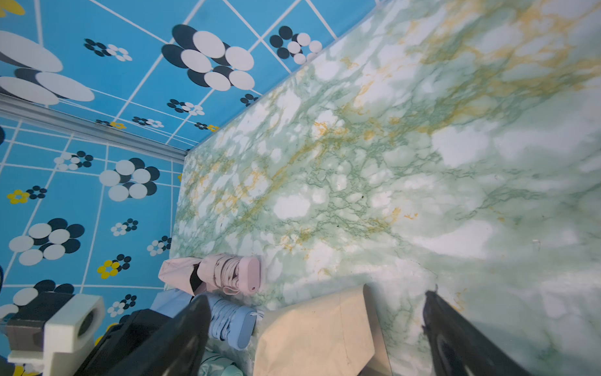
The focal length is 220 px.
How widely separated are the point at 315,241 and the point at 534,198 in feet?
0.720

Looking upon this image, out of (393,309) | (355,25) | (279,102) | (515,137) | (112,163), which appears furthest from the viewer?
(112,163)

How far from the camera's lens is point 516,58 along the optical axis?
18.4 cm

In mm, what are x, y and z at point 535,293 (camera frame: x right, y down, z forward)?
(173, 73, 153)

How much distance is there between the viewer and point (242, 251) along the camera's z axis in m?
0.408

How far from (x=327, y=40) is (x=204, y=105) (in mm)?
367

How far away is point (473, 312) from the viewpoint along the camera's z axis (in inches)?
6.89

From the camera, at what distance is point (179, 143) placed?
2.437ft

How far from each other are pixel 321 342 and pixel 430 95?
279 mm

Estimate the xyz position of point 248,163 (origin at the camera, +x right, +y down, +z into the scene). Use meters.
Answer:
(-0.105, -0.048, 0.450)

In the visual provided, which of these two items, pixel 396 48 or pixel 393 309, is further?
pixel 396 48

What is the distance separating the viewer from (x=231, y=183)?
1.571 ft

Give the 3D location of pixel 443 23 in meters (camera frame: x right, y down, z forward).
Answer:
(0.161, -0.172, 0.233)

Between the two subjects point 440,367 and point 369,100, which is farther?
point 369,100

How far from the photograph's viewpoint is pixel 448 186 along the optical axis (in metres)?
0.203

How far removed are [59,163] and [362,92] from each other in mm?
788

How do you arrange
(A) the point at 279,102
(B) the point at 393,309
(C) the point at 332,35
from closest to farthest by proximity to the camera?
(B) the point at 393,309 → (C) the point at 332,35 → (A) the point at 279,102

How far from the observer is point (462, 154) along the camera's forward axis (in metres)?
0.199

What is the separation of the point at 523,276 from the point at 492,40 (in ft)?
0.661

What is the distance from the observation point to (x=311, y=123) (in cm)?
34.6

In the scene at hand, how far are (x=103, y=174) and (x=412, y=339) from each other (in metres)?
0.836

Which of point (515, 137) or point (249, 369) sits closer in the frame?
point (515, 137)

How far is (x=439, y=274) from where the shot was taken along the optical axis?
196mm
